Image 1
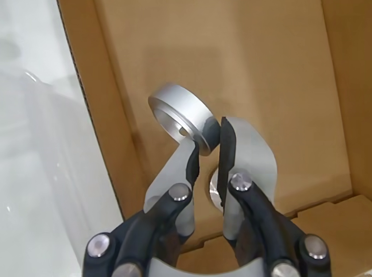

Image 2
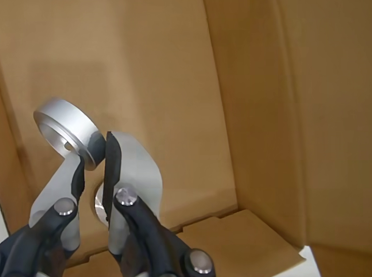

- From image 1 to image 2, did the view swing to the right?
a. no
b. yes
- b
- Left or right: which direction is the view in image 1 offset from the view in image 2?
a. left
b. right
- a
